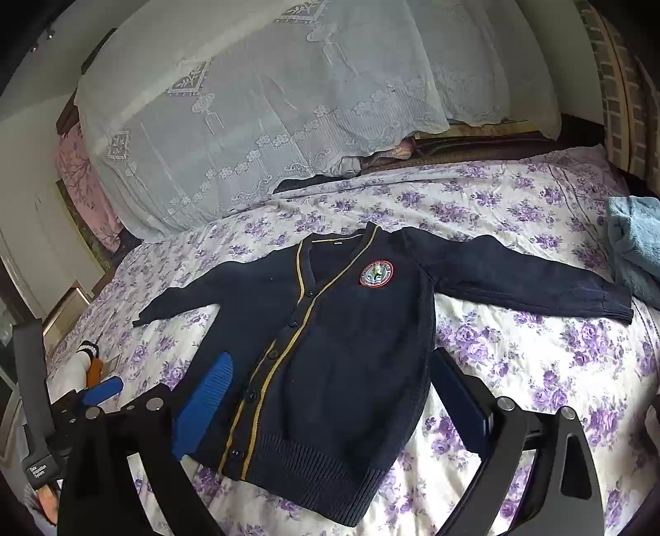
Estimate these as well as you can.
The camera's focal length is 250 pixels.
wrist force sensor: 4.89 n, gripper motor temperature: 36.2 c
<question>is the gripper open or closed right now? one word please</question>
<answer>open</answer>
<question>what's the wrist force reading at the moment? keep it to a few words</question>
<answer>4.89 n</answer>
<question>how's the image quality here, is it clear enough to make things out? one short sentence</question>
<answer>it's fairly sharp and well lit, with some wide-angle distortion and dark corners.</answer>
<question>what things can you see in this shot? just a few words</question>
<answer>cardigan, floral bedsheet, lacy white cover, blue towel, gripper</answer>
<question>In terms of distance from the camera, does the surface at (322, 173) exceed the surface at (149, 342)? Return a boolean.</question>
<answer>true</answer>
<question>Can you tell how far the surface at (505, 228) is from the camera, in centimetres?</question>
<answer>34.3 cm</answer>
<question>Now determine: the surface at (425, 228) or the cardigan @ (350, 330), which is farther from the camera?</question>
<answer>the surface at (425, 228)</answer>
